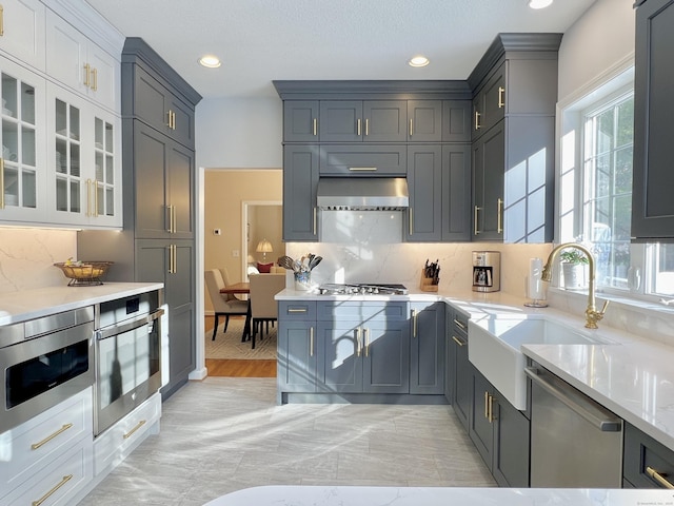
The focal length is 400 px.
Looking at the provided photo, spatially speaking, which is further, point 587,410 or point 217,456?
point 217,456

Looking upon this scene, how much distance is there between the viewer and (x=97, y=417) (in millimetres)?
2158

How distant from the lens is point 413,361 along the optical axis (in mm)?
3322

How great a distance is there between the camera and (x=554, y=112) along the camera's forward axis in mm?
2822

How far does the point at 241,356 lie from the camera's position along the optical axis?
4777 mm

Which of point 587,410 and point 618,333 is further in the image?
point 618,333

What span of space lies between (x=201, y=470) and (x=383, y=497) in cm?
220

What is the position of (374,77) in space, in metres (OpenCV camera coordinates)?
(0.32, -1.50, 3.45)

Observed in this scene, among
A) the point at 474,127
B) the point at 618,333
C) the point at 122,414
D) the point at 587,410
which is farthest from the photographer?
the point at 474,127

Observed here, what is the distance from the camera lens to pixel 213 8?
7.92ft

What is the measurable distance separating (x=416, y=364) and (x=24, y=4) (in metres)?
3.36

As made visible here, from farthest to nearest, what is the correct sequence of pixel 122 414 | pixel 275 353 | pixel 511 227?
pixel 275 353, pixel 511 227, pixel 122 414

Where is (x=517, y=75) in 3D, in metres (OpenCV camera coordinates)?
(1.26, -1.24, 2.83)

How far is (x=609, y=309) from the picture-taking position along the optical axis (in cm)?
218

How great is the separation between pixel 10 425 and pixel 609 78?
3.31 metres

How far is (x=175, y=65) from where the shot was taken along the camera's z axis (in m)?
3.21

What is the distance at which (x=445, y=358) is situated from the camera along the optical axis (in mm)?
3277

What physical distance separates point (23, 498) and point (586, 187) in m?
3.40

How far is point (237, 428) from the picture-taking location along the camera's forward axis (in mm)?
2924

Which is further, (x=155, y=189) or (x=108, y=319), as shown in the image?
(x=155, y=189)

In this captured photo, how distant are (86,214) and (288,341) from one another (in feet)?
5.62

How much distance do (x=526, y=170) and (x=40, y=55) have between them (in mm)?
3022

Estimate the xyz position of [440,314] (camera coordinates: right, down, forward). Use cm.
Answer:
(85, 50, 330)
